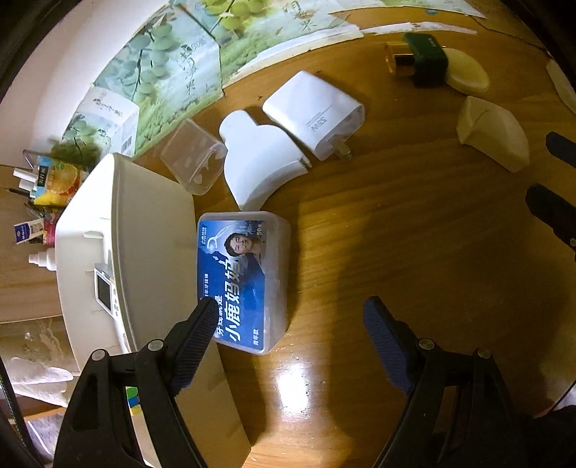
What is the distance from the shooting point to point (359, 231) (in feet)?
0.448

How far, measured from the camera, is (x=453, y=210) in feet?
0.378

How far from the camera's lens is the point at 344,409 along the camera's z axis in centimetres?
13.4

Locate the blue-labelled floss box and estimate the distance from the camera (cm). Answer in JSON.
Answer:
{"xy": [243, 281], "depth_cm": 12.6}

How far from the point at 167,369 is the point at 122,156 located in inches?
5.13

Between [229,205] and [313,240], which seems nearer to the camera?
[313,240]

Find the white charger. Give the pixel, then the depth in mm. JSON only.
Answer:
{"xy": [313, 112], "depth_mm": 121}

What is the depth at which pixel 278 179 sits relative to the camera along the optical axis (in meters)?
0.139

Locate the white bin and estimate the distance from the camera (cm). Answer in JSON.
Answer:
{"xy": [144, 223], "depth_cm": 12.0}

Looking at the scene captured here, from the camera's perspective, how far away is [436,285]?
118 mm

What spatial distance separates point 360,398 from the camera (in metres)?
0.131

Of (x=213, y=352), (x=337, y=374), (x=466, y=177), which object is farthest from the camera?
(x=213, y=352)

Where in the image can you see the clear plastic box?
(193, 158)

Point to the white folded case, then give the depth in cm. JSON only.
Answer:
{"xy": [259, 162], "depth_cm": 13.7}

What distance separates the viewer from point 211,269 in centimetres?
13.4

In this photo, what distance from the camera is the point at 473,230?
0.359 feet

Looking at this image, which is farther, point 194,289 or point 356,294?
point 194,289

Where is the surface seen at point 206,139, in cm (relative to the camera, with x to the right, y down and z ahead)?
(-6.5, -8.0, 15.4)

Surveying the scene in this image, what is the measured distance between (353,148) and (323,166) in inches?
0.96

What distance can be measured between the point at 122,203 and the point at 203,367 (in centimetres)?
13.0

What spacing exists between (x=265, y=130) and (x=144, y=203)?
0.096 metres

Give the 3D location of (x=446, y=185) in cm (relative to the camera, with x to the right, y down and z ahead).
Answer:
(10.5, -3.7, 11.7)
